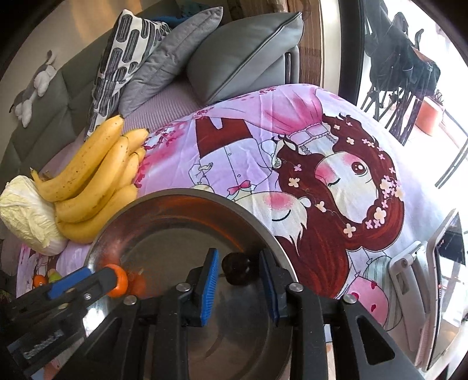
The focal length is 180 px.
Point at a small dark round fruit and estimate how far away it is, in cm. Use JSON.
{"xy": [235, 270], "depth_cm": 13.9}
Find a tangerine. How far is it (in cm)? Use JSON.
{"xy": [121, 283], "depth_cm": 14.6}
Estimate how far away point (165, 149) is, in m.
0.276
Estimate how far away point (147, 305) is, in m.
0.070
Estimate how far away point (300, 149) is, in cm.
21.1
